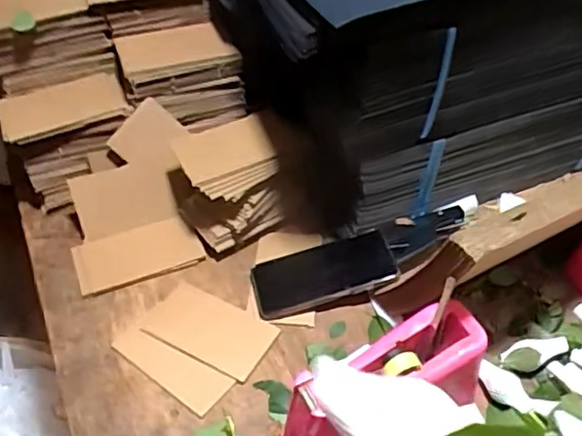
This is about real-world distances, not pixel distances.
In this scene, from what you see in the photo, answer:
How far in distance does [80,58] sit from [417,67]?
1.350 feet

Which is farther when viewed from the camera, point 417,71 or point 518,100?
point 518,100

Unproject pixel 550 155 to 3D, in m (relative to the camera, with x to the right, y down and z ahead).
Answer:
(0.337, -0.081, 0.782)

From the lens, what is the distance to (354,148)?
2.195ft

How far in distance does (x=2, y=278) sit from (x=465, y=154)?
1.669m

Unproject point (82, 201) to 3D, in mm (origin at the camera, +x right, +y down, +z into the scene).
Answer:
(-269, -20, 809)

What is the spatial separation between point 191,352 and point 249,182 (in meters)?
0.203

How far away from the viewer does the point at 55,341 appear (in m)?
0.677

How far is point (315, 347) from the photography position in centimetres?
65.5

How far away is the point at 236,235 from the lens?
742 mm

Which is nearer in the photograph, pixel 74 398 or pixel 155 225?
pixel 74 398

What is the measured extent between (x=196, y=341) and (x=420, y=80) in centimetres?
36.8

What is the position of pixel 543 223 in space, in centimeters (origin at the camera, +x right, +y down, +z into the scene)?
(22.2, 0.5, 52.5)

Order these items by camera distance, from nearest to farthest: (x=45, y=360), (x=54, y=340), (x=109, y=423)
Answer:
(x=109, y=423) → (x=54, y=340) → (x=45, y=360)

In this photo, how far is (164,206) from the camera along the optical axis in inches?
31.42

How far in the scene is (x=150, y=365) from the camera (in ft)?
2.157

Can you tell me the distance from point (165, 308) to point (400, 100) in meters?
0.351

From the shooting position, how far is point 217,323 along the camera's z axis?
68.5 cm

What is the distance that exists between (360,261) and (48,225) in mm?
426

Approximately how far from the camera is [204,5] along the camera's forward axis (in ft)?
2.611

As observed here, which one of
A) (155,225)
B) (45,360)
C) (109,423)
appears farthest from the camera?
(45,360)

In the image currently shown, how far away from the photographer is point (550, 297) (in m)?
0.695

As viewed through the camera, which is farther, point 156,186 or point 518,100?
point 156,186
